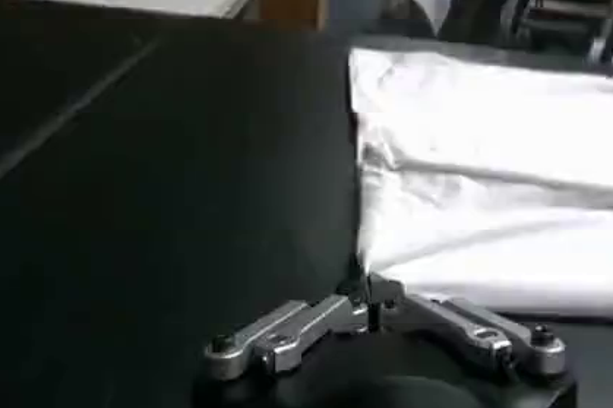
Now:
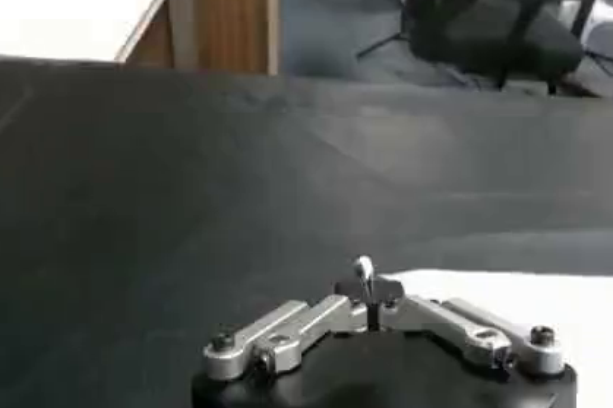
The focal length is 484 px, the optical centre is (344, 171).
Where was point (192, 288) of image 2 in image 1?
[274, 96]
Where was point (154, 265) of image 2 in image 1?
[254, 88]
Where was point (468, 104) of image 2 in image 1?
[450, 48]
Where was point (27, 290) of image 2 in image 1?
[190, 89]
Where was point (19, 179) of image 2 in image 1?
[177, 56]
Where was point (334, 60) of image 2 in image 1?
hidden
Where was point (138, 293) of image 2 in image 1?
[246, 95]
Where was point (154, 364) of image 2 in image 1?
[257, 114]
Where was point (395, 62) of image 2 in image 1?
hidden
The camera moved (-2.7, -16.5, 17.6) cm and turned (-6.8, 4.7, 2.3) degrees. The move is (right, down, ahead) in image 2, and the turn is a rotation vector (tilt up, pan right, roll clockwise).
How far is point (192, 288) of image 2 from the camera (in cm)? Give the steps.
Match in image 1: (274, 96)
Lens distortion: small
With the camera's turn undone = (274, 96) rotated by (6.8, -4.7, -2.3) degrees = (226, 38)
Disparity in y = 38 - 288 = -250 px
Pixels from centre = 38 - 171 = -133 px
Depth = (focal length * move down - pixels from centre * move ahead) / disparity = (484 * (-16.5) - (-133) * 17.6) / (-250) = (-7986 - (-2340.8)) / (-250) = -5645.2 / (-250) = 22.6 cm
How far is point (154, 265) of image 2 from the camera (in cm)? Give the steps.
Match in image 1: (254, 88)
Lens distortion: small
With the camera's turn undone = (254, 88) rotated by (6.8, -4.7, -2.3) degrees = (204, 30)
Disparity in y = 30 - 265 = -235 px
Pixels from centre = 30 - 171 = -141 px
Depth = (focal length * move down - pixels from centre * move ahead) / disparity = (484 * (-16.5) - (-141) * 17.6) / (-235) = (-7986 - (-2481.6)) / (-235) = -5504.4 / (-235) = 23.4 cm
